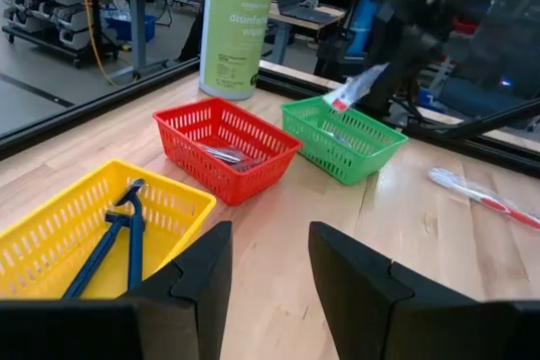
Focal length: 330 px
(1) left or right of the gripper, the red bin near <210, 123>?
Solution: left
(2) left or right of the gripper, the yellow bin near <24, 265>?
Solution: left
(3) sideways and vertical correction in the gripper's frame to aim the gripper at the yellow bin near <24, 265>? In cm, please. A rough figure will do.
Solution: 17 cm to the left, 9 cm down
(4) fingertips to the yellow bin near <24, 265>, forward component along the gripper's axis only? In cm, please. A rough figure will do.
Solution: 11 cm
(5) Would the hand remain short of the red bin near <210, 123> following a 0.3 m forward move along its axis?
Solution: yes
